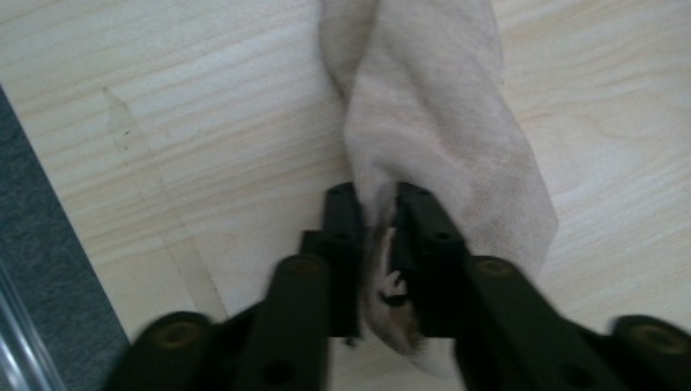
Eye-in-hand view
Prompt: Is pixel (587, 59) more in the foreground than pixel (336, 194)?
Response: Nope

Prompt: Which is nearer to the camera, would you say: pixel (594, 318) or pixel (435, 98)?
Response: Pixel (435, 98)

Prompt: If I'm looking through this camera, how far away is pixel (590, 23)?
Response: Roughly 12.3 cm

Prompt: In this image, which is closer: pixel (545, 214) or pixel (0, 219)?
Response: Pixel (545, 214)

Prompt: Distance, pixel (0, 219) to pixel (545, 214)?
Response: Roughly 101.7 cm

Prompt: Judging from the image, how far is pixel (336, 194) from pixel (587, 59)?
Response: Roughly 10.5 cm

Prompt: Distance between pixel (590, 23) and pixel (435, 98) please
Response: Roughly 7.9 cm

